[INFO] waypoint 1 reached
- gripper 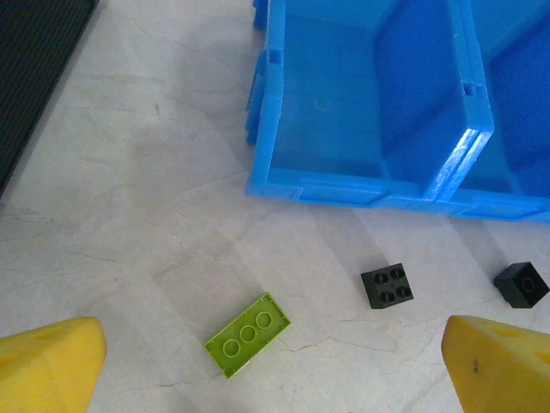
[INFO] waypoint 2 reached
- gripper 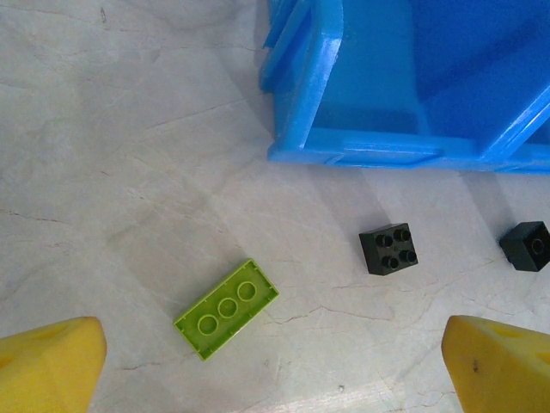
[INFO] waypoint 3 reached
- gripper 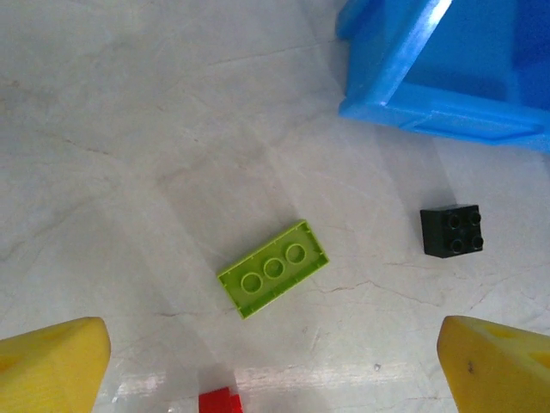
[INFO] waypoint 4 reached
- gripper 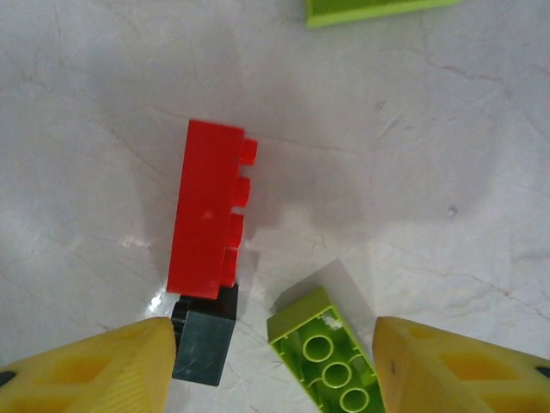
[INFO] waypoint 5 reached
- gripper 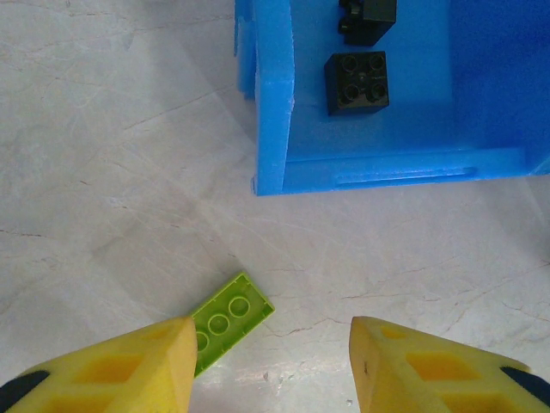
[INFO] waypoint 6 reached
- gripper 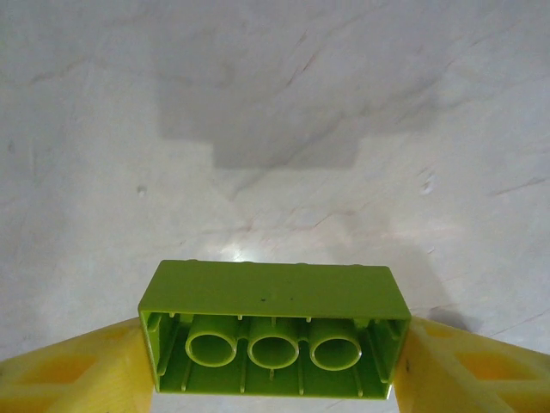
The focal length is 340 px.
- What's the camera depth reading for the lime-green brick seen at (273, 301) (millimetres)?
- 82mm
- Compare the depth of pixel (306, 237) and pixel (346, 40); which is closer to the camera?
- Pixel (346, 40)
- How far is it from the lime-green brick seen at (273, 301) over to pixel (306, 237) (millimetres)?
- 89mm
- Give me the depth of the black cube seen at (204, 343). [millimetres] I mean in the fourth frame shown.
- 130mm
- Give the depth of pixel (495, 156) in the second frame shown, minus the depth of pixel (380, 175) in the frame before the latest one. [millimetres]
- 63mm
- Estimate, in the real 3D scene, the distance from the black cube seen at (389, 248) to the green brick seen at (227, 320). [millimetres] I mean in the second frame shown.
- 126mm
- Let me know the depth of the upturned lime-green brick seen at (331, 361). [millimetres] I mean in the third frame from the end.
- 146mm
